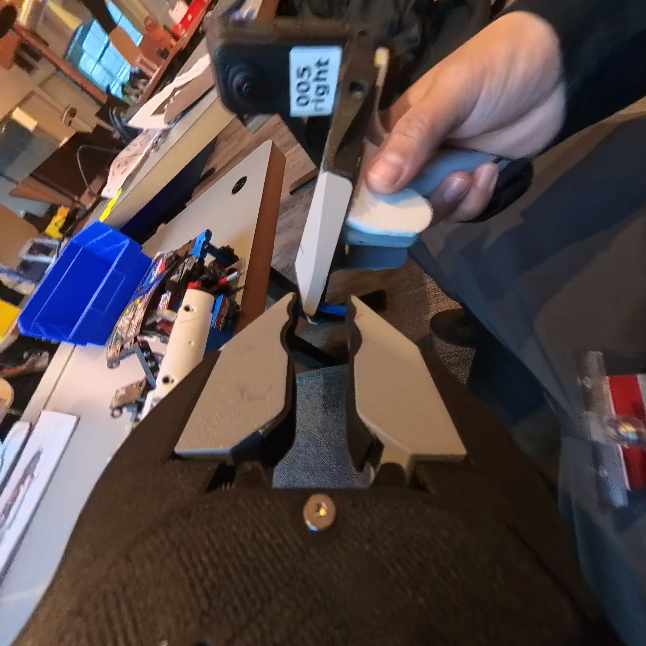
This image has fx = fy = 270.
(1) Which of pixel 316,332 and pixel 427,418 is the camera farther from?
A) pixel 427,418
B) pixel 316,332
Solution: B) pixel 316,332
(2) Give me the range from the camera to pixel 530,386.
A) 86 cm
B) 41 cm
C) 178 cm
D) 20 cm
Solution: D) 20 cm
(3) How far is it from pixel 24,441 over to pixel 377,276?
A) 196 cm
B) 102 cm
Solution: B) 102 cm
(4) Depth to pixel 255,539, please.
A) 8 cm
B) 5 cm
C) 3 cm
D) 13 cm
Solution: B) 5 cm
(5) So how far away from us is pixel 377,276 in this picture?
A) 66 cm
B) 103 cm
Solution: B) 103 cm
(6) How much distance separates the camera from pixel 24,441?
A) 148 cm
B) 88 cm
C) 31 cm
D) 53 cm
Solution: D) 53 cm
